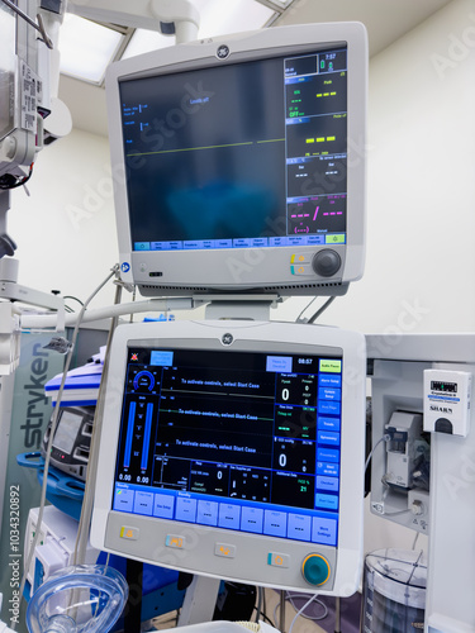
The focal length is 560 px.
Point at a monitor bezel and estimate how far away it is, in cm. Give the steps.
Pixel: (241, 539)
Opposite edges: (213, 322), (269, 585)
Apparent size = √((269 - 213)² + (585 - 322)²) = 269 px
Physical size ≈ 30.7 cm
Distance from the camera = focal length × physical size / apparent size = 560 × 30.7 / 269 = 63.9 cm
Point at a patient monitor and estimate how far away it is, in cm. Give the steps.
Pixel: (243, 162)
Opposite edges: (160, 294), (340, 23)
Apparent size = √((340 - 160)² + (294 - 23)²) = 325 px
Physical size ≈ 41.2 cm
Distance from the camera = focal length × physical size / apparent size = 560 × 41.2 / 325 = 71.0 cm
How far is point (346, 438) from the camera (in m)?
0.610
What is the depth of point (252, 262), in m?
0.713
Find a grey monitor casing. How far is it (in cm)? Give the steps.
Pixel: (246, 258)
Opposite edges: (215, 289), (289, 28)
Apparent size = √((289 - 215)² + (289 - 28)²) = 271 px
Physical size ≈ 34.4 cm
Distance from the camera = focal length × physical size / apparent size = 560 × 34.4 / 271 = 71.1 cm
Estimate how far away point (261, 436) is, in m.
0.650
